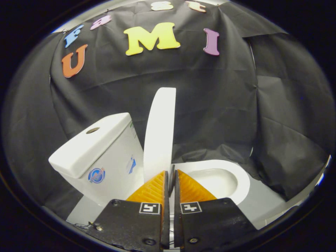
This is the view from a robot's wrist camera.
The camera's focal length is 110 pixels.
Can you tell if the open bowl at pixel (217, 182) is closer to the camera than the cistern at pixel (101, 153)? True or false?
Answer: false
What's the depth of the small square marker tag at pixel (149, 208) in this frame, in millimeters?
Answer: That's 60 millimeters.
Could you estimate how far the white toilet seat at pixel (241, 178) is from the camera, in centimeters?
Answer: It's roughly 37.6 centimeters from the lens.
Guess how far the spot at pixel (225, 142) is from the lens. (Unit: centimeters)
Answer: 112.3 centimeters from the camera.
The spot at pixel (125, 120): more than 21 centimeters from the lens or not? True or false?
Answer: true
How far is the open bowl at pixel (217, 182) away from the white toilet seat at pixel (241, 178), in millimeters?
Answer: About 153 millimeters, straight-line.
